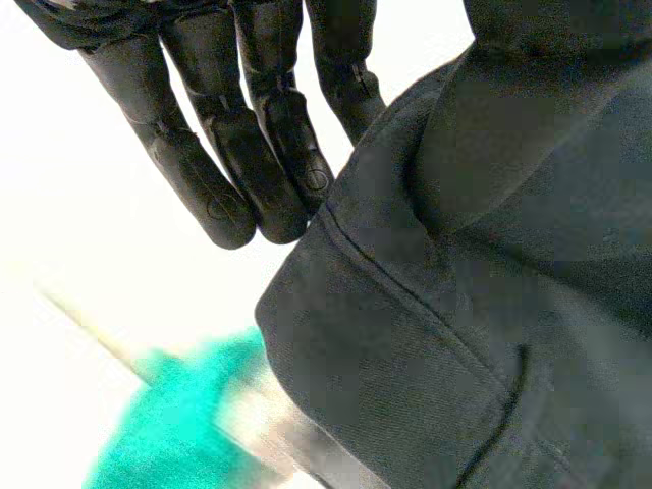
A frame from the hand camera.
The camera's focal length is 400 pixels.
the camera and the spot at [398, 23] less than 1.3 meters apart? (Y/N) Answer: Y.
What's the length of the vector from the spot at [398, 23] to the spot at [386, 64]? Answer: Approx. 6.2 centimeters.
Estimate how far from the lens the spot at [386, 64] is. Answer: Approx. 62.0 centimeters.
